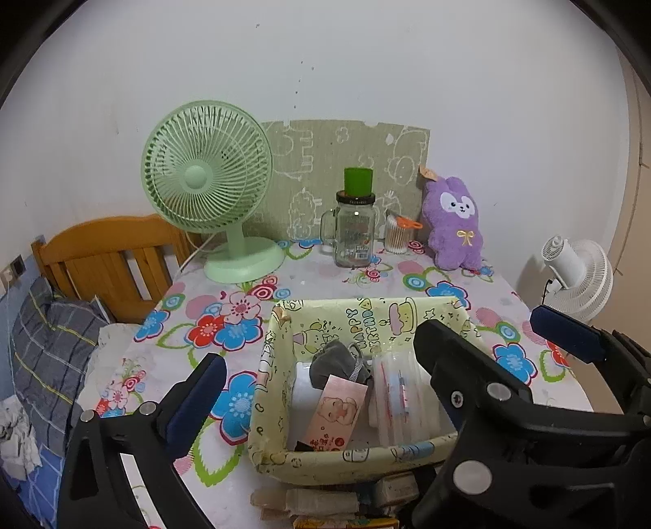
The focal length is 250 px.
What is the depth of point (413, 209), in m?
0.572
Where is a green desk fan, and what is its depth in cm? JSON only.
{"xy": [206, 158], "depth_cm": 28.4}
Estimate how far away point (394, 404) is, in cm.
19.5
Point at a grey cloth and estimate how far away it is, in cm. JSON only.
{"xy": [335, 360], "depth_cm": 23.4}
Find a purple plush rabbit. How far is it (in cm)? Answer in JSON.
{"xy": [451, 212], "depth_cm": 46.8}
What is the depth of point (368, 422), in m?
0.225
